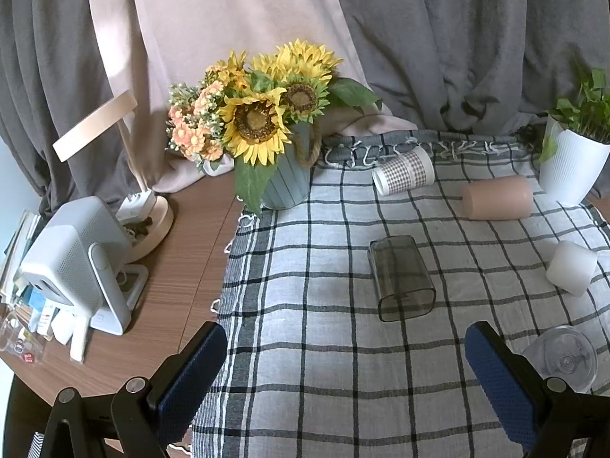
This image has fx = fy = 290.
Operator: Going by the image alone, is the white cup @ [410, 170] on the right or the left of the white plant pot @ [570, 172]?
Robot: left
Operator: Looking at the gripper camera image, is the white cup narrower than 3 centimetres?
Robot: No.
